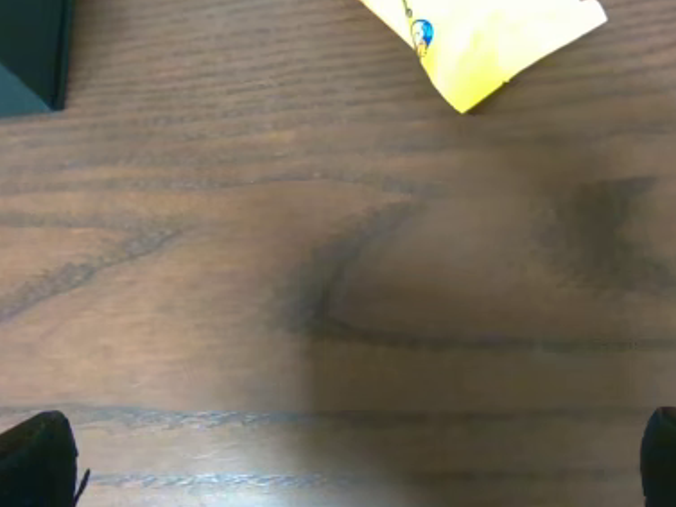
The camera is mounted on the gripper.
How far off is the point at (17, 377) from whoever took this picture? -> 19.3 cm
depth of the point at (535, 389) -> 17.5 cm
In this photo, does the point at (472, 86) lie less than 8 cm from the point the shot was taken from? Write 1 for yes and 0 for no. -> 0
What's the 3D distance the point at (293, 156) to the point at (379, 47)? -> 5.4 cm
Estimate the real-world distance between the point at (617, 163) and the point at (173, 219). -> 15.3 cm
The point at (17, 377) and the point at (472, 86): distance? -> 17.6 cm
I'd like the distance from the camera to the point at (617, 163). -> 19.3 cm
